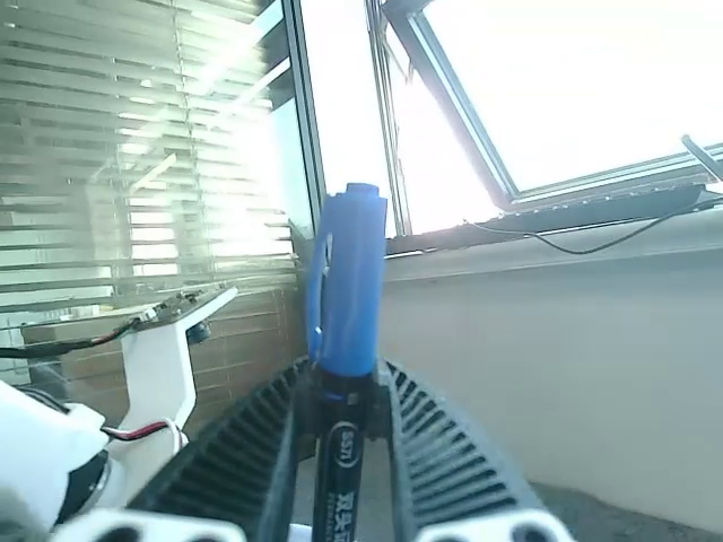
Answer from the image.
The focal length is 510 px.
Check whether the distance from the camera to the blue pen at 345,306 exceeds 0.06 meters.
Yes.

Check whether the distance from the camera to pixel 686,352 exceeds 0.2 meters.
Yes.

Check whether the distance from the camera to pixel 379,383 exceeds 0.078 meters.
Yes.

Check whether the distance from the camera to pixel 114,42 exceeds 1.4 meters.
No.

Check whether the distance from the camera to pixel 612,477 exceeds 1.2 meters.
No.

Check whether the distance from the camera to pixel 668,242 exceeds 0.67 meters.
No.

